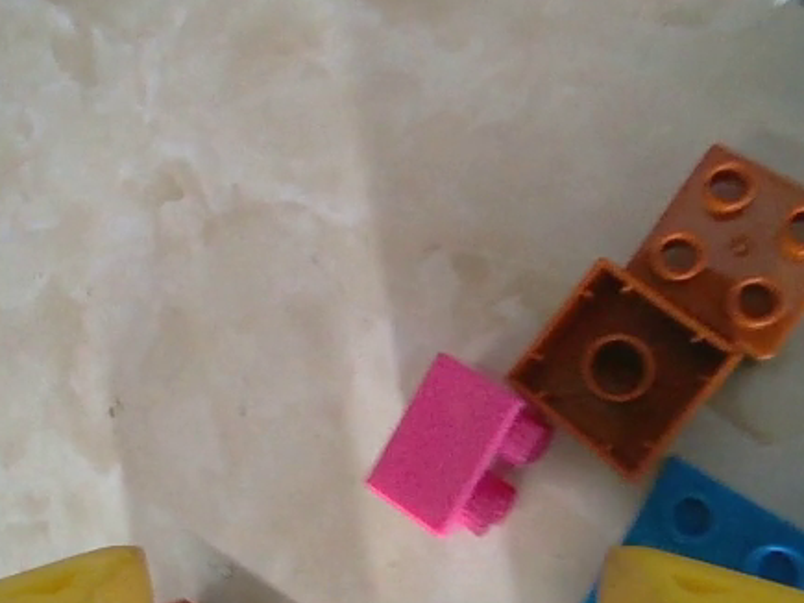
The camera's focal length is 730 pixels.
To get the blue lego at [694, 518] sliding toward the pink lego at [468, 430], which side of it do I hit, left or right, camera view? Format: JSON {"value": "right"}
With x counting up from the image's left edge, would assigning the blue lego at [694, 518]'s x to the pink lego at [468, 430] by mistake give an x that is too small or too large? Format: JSON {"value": "too large"}
